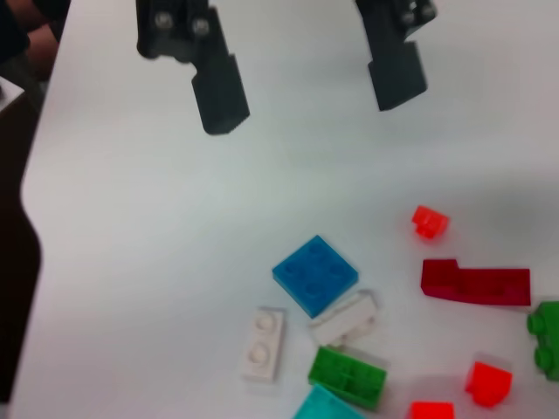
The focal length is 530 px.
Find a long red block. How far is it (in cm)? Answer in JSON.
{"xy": [492, 287], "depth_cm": 25.1}
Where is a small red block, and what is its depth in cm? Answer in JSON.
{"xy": [490, 383], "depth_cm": 22.4}
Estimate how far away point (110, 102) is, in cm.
35.8
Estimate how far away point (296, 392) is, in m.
0.242
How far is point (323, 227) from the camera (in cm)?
28.8
